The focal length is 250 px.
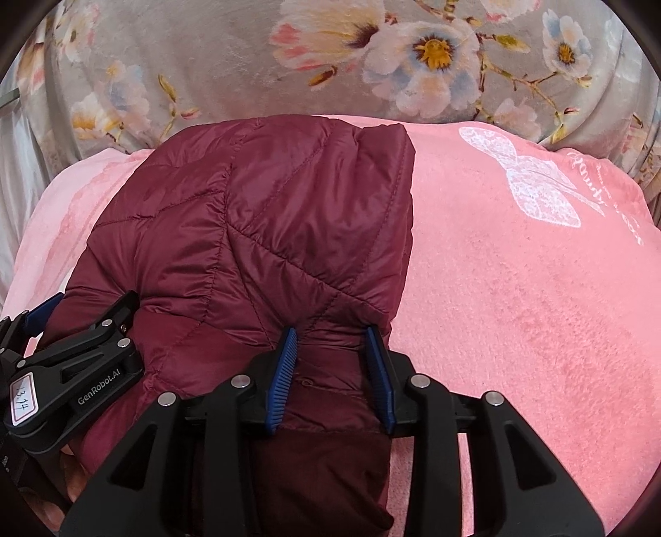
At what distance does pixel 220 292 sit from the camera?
113mm

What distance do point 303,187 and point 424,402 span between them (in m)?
0.104

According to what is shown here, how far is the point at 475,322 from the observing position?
136mm

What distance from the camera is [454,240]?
0.186 meters

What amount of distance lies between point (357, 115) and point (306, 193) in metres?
0.377

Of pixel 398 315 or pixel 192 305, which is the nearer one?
pixel 192 305

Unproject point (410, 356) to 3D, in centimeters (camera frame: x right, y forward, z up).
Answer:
(4.4, 12.8, -4.9)

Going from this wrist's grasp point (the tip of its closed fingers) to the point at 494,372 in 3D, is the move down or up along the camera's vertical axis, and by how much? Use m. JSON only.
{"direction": "down", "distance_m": 0.021}

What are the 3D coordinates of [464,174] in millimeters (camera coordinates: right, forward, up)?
(157, 254, 109)

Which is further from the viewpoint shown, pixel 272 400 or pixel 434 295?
pixel 434 295

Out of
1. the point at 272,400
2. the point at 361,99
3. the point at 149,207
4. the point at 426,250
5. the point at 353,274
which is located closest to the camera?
the point at 272,400

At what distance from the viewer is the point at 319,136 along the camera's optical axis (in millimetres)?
137

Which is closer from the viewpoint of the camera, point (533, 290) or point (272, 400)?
point (272, 400)

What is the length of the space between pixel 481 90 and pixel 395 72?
166 millimetres

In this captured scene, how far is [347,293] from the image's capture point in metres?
0.111

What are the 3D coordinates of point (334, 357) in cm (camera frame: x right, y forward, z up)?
(0.1, 11.2, -4.1)

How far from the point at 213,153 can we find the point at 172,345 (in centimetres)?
12.7

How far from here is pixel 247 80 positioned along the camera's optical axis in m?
0.322

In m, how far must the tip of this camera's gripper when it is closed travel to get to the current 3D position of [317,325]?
0.018

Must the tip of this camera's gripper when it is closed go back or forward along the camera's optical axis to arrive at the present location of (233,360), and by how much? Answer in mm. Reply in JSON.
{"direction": "back", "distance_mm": 31}

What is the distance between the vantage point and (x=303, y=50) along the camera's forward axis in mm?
282

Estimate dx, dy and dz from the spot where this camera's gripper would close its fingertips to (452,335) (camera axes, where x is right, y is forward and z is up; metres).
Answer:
(0.070, 0.004, -0.003)

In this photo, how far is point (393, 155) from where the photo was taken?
0.381 ft

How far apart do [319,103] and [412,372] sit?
1.443ft

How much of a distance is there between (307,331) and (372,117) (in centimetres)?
42.6

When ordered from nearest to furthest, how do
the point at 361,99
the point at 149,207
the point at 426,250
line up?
the point at 149,207 < the point at 426,250 < the point at 361,99

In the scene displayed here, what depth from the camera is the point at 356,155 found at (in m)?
0.127
